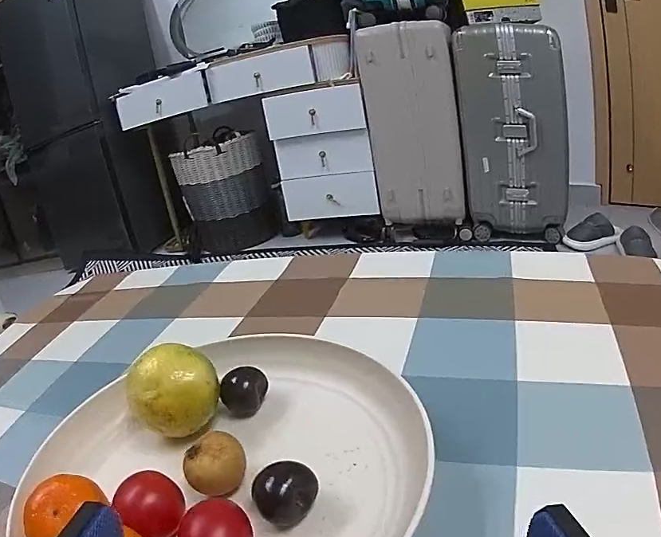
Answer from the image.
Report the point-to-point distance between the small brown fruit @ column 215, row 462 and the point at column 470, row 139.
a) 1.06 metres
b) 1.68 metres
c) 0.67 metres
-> b)
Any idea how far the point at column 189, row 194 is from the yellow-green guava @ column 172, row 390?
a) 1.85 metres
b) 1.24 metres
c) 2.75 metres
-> a)
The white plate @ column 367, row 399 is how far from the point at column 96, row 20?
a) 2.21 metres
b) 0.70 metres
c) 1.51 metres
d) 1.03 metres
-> a)
